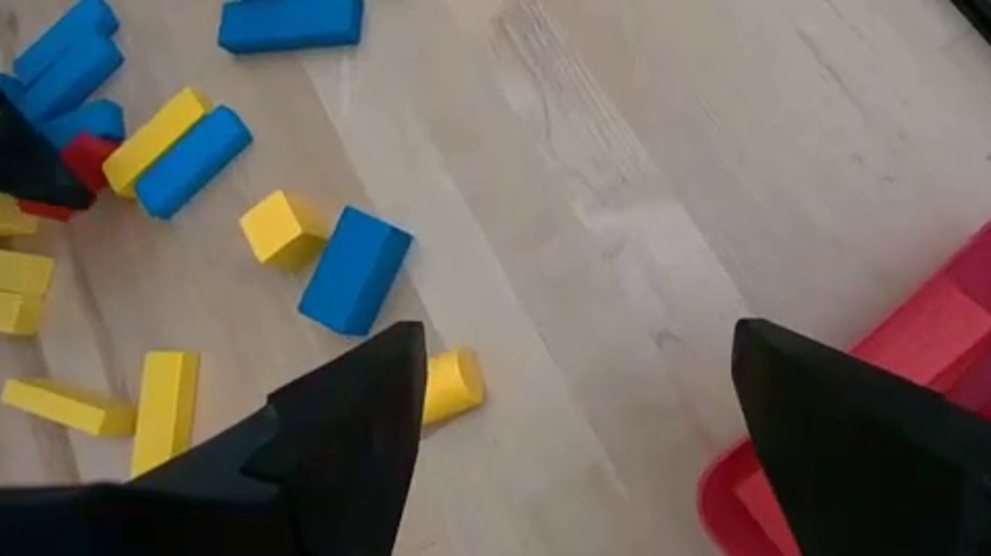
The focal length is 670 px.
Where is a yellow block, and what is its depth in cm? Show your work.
Pixel: (184, 108)
Endpoints: (112, 186), (195, 91)
Span in the image = √((195 - 112)² + (186 - 91)²) = 126 px
Actual span ≈ 7.8 cm
Depth = focal length × actual span / span in the image = 670 × 7.8 / 126 = 41.5 cm
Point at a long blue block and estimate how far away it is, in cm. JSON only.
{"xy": [308, 17], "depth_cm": 39.6}
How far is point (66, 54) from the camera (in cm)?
43.9
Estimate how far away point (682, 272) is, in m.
0.325
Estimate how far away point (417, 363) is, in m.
0.099
